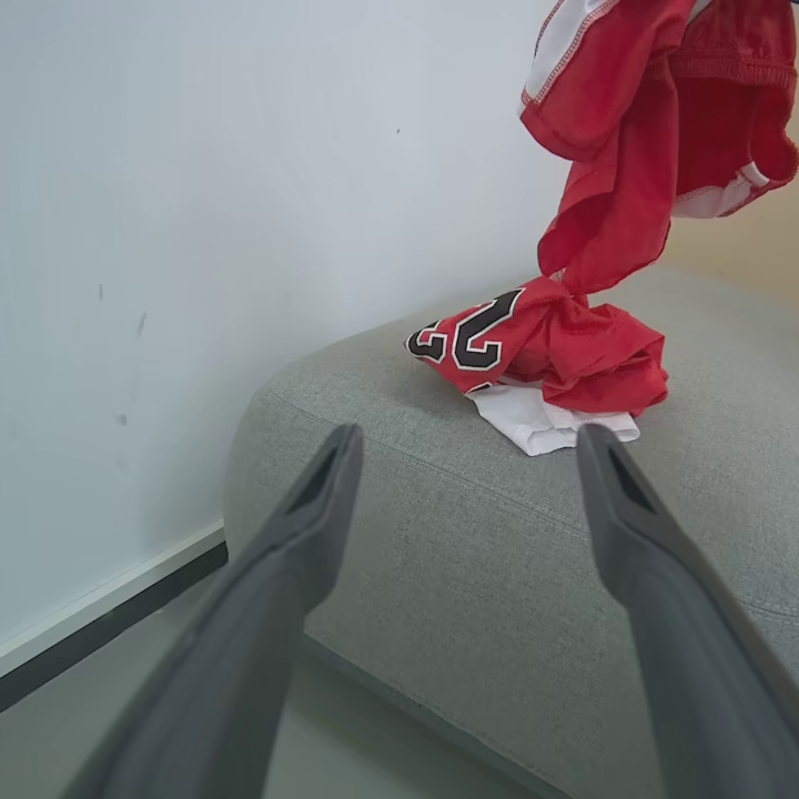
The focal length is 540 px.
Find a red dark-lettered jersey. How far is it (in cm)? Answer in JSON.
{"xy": [535, 336], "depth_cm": 41.2}
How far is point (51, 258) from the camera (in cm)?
40.9
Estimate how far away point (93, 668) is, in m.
0.53
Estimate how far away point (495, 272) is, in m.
1.12
